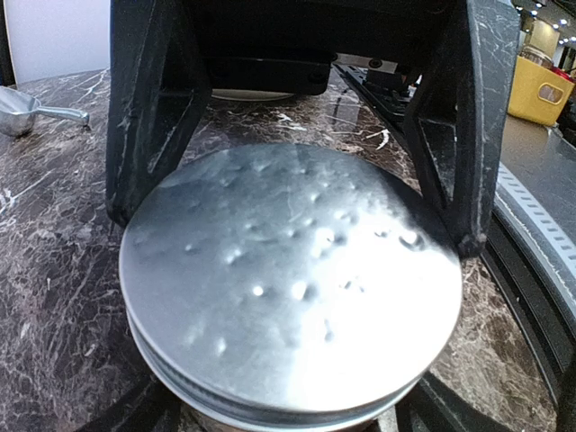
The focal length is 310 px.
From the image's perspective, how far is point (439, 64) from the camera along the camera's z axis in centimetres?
8.3

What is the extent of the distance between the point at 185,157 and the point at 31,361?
6.98 inches

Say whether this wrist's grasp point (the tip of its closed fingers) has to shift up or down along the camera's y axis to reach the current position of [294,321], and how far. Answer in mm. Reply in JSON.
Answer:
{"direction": "up", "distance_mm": 36}

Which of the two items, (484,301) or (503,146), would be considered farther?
(503,146)

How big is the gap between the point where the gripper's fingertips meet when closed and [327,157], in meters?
0.074

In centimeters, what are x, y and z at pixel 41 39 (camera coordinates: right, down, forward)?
(-51.7, -38.7, 45.1)

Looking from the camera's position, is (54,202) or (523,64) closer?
(54,202)

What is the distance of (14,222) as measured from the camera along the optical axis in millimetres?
155

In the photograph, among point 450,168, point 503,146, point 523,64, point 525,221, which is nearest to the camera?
point 450,168

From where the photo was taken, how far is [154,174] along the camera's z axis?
3.10 inches

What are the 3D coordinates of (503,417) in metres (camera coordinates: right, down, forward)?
(0.100, 0.089, 0.092)

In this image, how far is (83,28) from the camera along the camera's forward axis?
461 mm

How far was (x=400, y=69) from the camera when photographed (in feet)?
0.398

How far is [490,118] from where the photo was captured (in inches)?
2.42

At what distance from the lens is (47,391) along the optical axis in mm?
88

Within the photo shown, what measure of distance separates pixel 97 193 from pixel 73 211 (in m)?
0.022

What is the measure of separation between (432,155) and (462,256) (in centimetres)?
3.9

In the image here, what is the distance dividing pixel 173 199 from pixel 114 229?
11.4 centimetres

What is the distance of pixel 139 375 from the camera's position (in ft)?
0.337

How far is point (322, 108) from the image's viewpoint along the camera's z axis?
0.333 metres

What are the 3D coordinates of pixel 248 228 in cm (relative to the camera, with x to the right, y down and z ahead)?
(-0.7, 0.2, 6.9)

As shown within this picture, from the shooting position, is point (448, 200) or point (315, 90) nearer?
point (448, 200)

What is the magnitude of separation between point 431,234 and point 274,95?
28.8cm

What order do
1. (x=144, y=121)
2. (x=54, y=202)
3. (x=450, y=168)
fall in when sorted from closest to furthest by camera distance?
(x=144, y=121) → (x=450, y=168) → (x=54, y=202)

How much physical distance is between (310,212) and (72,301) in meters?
0.126

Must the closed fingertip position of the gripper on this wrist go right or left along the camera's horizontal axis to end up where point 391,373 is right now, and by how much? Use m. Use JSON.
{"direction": "right", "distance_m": 0.016}

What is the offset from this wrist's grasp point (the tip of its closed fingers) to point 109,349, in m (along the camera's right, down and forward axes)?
(-0.075, 0.002, 0.016)
